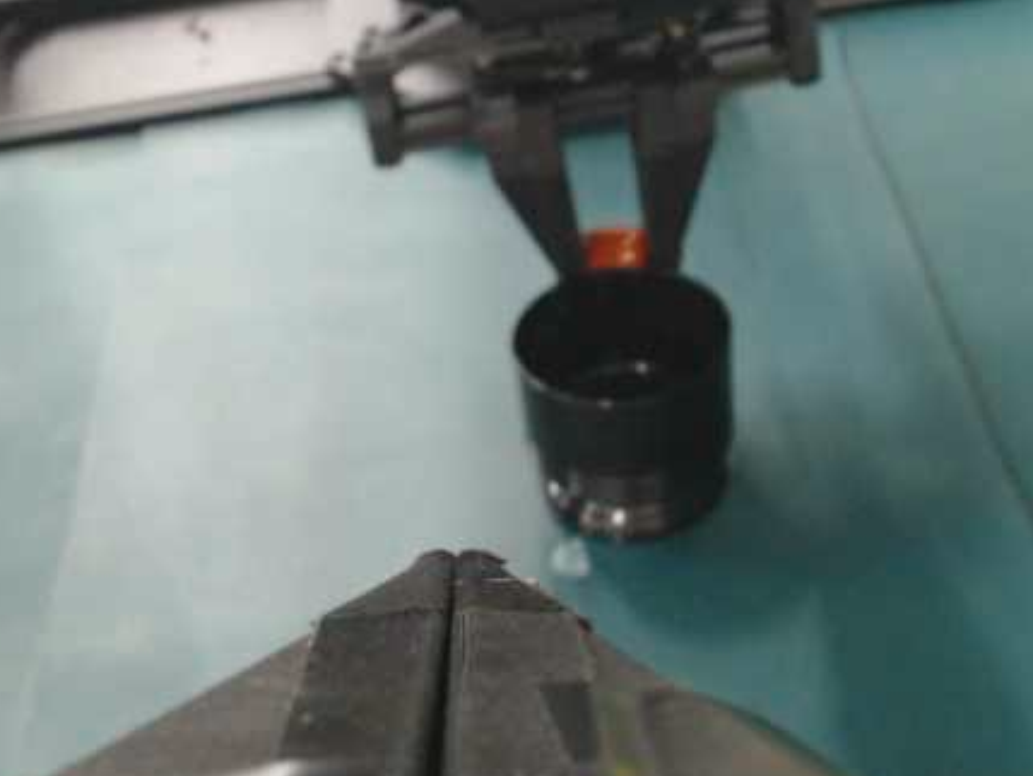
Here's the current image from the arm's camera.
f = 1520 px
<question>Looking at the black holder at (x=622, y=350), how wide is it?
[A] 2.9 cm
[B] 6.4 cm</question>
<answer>B</answer>
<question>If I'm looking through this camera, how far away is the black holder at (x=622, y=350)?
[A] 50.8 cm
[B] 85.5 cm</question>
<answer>A</answer>
